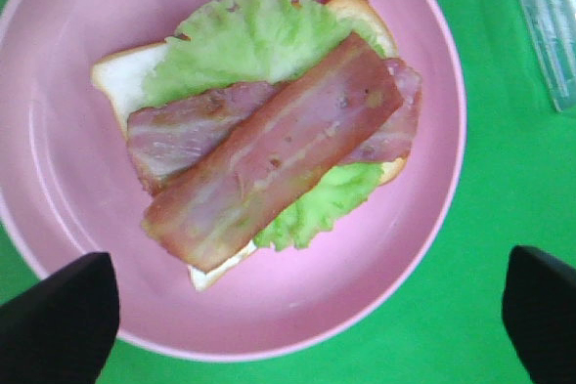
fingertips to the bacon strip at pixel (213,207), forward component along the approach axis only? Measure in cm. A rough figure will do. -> Estimated 8 cm.
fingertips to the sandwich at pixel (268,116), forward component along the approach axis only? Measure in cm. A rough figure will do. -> Estimated 10 cm.
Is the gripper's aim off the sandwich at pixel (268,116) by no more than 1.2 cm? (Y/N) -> N
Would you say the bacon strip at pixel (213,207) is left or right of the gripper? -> Easy: left.
